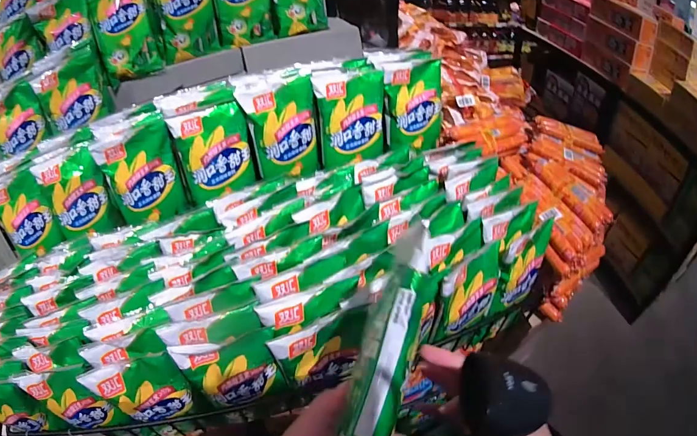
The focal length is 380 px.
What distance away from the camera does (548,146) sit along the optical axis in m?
0.617

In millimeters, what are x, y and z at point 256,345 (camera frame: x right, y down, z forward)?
(-87, 126, 346)

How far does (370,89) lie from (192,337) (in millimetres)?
401

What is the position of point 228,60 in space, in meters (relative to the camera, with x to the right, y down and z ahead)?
(-0.199, -0.282, 0.600)

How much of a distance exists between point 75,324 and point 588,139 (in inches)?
36.02

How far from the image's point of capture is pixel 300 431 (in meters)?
0.262

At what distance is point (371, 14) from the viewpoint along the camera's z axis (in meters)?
0.662

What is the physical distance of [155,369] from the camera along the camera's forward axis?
0.309 m

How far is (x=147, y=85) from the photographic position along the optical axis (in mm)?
555

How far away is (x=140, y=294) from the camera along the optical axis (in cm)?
36.4

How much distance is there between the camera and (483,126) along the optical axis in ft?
2.118

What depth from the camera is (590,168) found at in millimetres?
584

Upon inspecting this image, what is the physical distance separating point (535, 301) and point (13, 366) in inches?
28.12

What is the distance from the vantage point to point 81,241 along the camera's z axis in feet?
1.348

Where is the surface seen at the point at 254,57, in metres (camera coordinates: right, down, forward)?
(-0.152, -0.285, 0.603)

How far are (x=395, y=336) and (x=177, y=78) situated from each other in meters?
0.587
